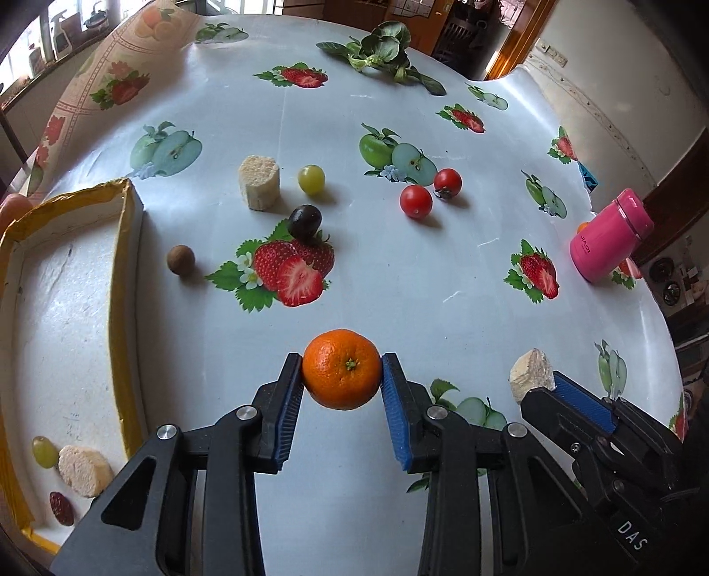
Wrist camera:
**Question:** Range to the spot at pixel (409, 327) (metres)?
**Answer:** 0.191 metres

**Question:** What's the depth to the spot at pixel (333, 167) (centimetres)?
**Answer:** 24.1 centimetres

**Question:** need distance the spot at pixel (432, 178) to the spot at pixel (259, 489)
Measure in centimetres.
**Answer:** 31.5 centimetres

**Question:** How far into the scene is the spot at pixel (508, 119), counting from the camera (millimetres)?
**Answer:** 376 millimetres

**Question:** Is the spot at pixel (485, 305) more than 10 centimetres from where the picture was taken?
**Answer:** yep

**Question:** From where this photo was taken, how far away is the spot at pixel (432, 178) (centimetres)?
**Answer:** 26.6 centimetres

